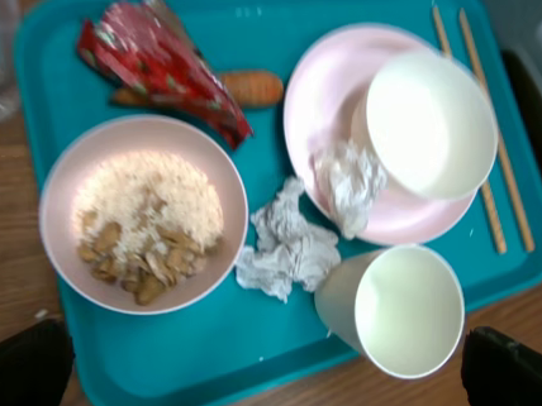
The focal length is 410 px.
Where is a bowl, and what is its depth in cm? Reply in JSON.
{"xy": [147, 132], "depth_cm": 26.4}
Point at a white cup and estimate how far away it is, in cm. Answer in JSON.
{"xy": [389, 297], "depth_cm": 30.0}
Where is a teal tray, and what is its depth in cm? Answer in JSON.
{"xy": [167, 366], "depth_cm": 27.8}
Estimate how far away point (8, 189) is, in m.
0.269
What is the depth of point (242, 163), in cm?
31.6
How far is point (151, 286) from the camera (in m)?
0.257
